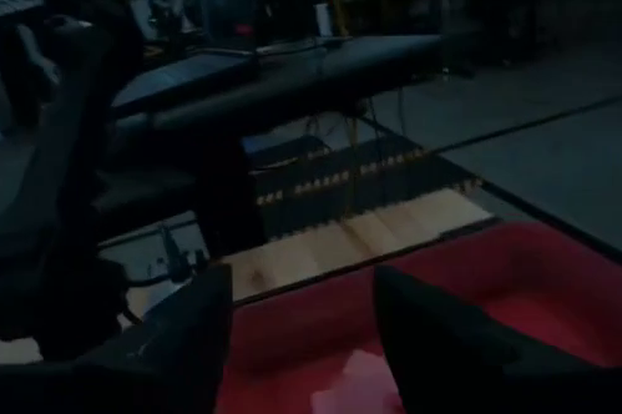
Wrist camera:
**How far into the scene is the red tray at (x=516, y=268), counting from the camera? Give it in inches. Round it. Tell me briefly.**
About 12 inches from the camera.

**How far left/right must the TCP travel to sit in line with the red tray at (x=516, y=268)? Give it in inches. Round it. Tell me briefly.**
Close to 7 inches to the right.

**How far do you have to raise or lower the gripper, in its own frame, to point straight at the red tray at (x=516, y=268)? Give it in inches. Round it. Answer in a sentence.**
Go 4 inches down.

